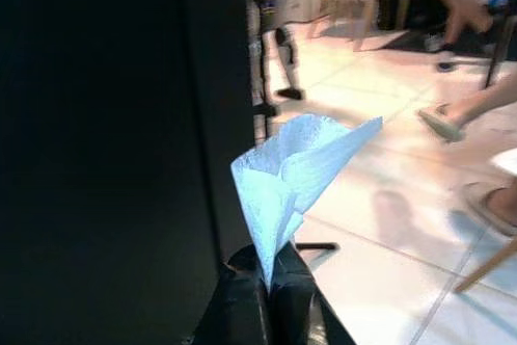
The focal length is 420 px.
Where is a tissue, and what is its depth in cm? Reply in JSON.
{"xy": [299, 173], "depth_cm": 10.0}
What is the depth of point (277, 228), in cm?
8.8
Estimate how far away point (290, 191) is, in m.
0.096
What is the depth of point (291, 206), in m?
0.095
